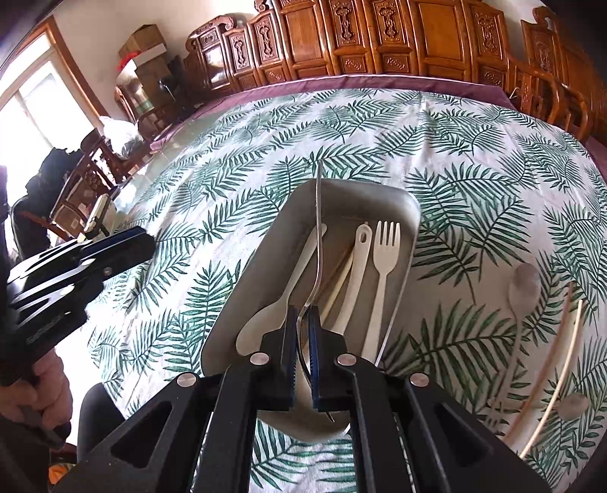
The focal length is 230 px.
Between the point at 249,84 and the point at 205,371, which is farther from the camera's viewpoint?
the point at 249,84

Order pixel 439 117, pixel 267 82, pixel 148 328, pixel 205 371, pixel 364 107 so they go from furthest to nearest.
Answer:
pixel 267 82 > pixel 364 107 > pixel 439 117 > pixel 148 328 > pixel 205 371

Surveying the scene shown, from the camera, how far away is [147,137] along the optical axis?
1.25 m

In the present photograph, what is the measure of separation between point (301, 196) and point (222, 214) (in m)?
0.15

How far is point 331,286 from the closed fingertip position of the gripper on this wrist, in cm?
8.8

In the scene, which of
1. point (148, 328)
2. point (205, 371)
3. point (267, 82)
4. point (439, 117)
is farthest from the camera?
point (267, 82)

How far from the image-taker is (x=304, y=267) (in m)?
0.23

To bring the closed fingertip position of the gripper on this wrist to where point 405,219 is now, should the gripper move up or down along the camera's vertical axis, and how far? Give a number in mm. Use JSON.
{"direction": "up", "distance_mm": 70}

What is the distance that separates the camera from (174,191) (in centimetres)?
43.2

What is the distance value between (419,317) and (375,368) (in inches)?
5.02

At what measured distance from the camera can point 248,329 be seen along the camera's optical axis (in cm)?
19.7

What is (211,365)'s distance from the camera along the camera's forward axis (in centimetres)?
16.0

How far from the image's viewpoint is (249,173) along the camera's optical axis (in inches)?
14.45

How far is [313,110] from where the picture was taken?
0.45 metres

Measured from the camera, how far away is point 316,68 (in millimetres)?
958

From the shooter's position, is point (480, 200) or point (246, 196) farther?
point (246, 196)

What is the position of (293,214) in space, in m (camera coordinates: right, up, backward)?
(-0.008, 0.041, -0.228)

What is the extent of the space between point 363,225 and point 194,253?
0.740ft

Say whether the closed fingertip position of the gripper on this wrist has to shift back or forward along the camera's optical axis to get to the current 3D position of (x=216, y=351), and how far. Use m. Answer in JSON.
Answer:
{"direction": "forward", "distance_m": 0.038}

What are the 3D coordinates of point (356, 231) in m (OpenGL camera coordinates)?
(0.056, 0.025, -0.235)

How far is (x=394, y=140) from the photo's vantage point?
12.39 inches

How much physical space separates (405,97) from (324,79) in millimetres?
740

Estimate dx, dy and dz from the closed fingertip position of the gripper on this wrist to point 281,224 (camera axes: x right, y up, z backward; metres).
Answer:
(-0.020, 0.066, -0.087)

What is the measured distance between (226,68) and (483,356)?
1.83m

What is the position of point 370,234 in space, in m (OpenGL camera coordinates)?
(0.066, 0.021, -0.218)

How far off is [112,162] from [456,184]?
1.84 metres

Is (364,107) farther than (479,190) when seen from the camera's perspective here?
Yes
